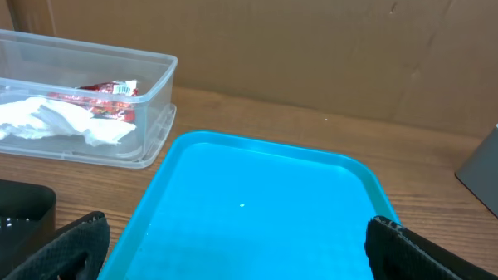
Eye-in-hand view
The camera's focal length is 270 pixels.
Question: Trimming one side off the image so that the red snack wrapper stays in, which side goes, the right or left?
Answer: Right.

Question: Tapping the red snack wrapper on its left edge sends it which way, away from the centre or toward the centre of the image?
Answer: Toward the centre.

